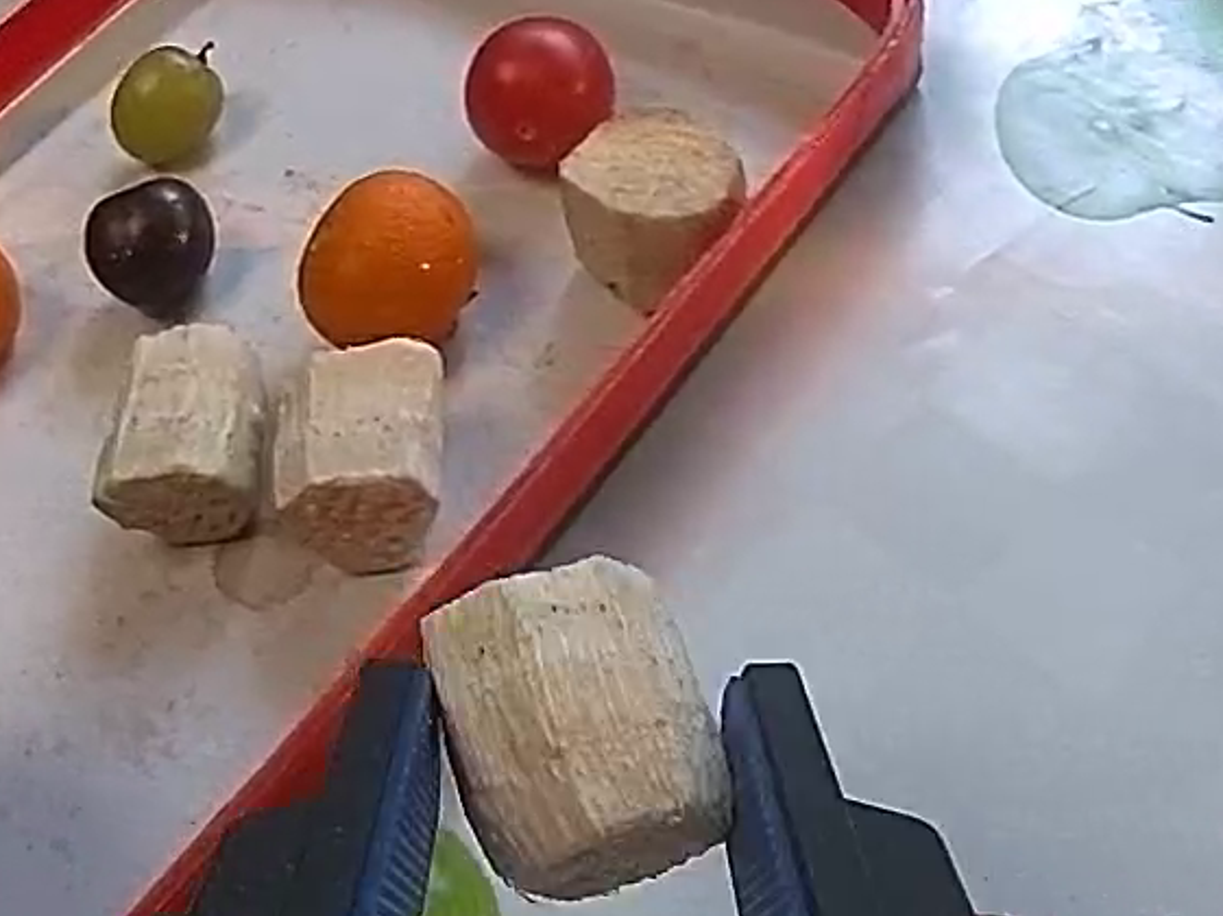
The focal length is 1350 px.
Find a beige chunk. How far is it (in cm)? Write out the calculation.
Location: (589, 757)
Opposite edges: (539, 573), (622, 887)
Span in pixels = sqrt((622 - 539)^2 + (887 - 573)^2) = 325 px
Physical span ≈ 2.9 cm
Distance from the camera = focal length * physical span / span in pixels = 1350 * 2.9 / 325 = 12.0 cm
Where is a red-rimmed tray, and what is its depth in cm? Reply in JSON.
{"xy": [68, 786], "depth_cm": 20.8}
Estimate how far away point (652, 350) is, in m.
0.21
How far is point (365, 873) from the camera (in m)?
0.09
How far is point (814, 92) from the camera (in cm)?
28.0
